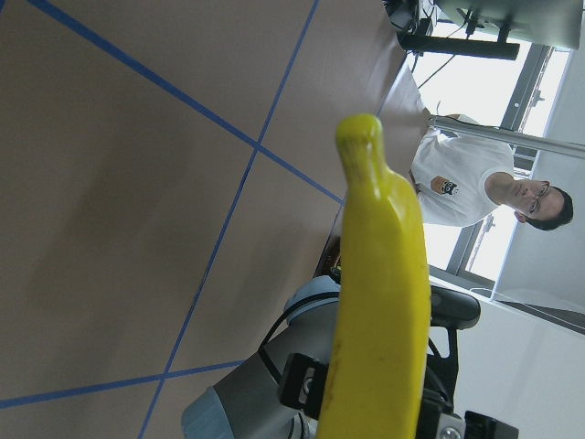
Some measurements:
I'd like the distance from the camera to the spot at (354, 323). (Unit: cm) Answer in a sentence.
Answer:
Relative to the camera, the spot at (354, 323) sits at a depth of 12.1 cm.
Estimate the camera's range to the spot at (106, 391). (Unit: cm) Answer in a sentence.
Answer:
In this image, the depth of the spot at (106, 391) is roughly 58.4 cm.
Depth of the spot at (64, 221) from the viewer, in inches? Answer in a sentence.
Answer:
The estimated depth of the spot at (64, 221) from the camera is 17.8 in.
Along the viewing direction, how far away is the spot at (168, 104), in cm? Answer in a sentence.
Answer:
The spot at (168, 104) has a depth from the camera of 51.2 cm.
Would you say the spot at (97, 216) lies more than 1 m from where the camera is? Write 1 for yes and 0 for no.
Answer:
0
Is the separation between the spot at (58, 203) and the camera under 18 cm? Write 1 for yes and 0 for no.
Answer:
0
